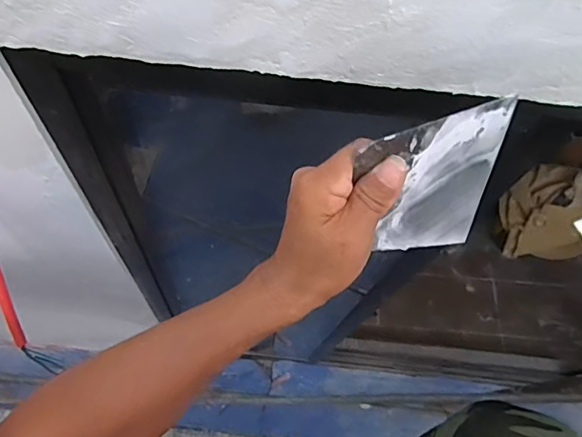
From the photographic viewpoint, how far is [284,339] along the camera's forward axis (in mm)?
2657

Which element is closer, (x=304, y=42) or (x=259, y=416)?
(x=304, y=42)

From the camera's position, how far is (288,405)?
2329 millimetres

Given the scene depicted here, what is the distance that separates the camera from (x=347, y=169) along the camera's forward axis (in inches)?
12.55

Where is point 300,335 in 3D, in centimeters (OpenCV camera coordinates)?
(3.5, 59.8, 265.8)

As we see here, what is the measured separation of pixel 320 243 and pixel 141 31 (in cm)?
27.1

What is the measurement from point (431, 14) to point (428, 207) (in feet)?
0.52

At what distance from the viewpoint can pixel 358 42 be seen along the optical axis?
0.44 m

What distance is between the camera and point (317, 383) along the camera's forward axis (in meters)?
2.69

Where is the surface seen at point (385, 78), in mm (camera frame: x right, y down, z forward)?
(88, -135, 480)

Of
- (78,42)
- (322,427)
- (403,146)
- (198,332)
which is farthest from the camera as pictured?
(322,427)

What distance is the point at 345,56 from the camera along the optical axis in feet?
1.48

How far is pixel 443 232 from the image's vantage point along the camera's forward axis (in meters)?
0.41

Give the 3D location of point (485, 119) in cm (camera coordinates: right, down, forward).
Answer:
(11.8, -6.1, 31.5)

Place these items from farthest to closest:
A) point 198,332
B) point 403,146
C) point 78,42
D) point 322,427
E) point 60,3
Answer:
point 322,427 → point 78,42 → point 60,3 → point 198,332 → point 403,146

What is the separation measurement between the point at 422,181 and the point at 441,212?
4.8 centimetres

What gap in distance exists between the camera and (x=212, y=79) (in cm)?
74.9

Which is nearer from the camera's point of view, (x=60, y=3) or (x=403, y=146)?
(x=403, y=146)

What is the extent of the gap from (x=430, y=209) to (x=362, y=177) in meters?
0.08

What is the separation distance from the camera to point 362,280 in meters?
2.41

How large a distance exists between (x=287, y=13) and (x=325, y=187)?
0.18 m

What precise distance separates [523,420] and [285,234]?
19.8cm

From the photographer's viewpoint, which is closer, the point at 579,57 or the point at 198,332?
the point at 198,332
